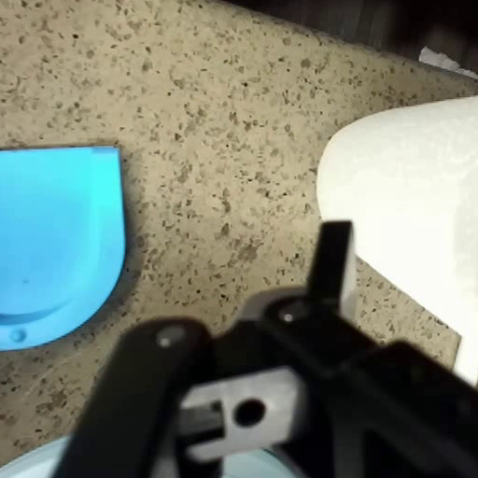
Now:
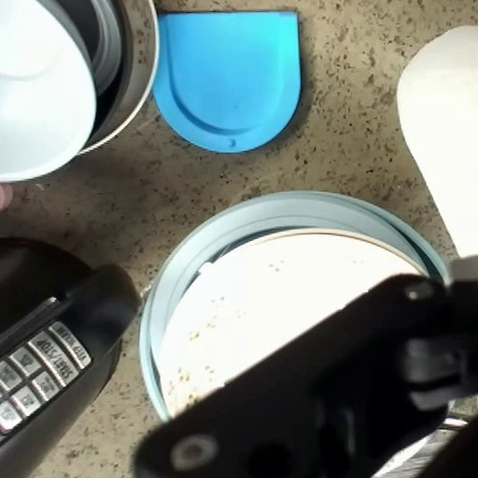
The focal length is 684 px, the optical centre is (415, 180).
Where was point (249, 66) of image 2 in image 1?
[47, 223]
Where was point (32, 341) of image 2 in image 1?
out of view
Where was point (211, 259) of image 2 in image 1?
out of view
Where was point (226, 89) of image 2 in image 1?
[10, 257]
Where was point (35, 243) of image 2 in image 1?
out of view
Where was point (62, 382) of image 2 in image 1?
out of view
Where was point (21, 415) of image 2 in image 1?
out of view
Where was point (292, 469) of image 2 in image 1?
on the gripper
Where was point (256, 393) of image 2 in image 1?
on the gripper
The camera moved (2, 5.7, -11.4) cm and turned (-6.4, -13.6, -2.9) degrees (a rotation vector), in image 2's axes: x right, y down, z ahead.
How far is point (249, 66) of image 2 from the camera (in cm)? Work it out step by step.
In image 1: (47, 223)
Lens distortion: small
Corrected for the turn = (47, 223) rotated by (6.4, 13.6, 2.9) degrees = (236, 133)
Disparity in y = 133 - 66 = 67 px
Pixels from centre = 133 - 180 = -47 px
Depth = (focal length * move down - pixels from centre * move ahead) / disparity = (684 * 5.7 - (-47) * (-11.4)) / 67 = (3898.8 - 535.8) / 67 = 3363 / 67 = 50.2 cm
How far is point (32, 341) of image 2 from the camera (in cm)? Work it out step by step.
In image 1: out of view, so can't triangulate
Depth by eye ~ 34.3 cm
